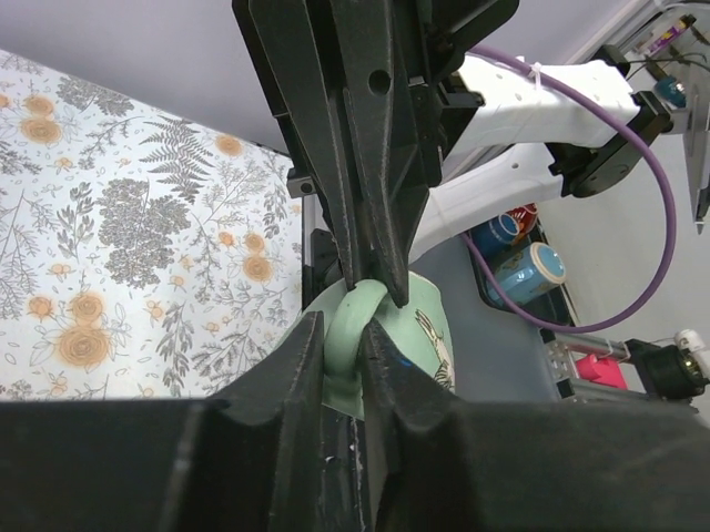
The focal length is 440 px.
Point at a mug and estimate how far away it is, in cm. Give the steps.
Pixel: (534, 270)
Endpoints: (518, 253), (543, 292)
Apparent size = √((543 − 518)² + (292 − 253)²) = 46 px
True size ≈ 7.9 cm
Depth = focal length × true size / apparent size = 440 × 7.9 / 46 = 75.6 cm
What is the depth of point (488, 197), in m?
0.46
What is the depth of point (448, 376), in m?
0.17
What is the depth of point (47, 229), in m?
0.46
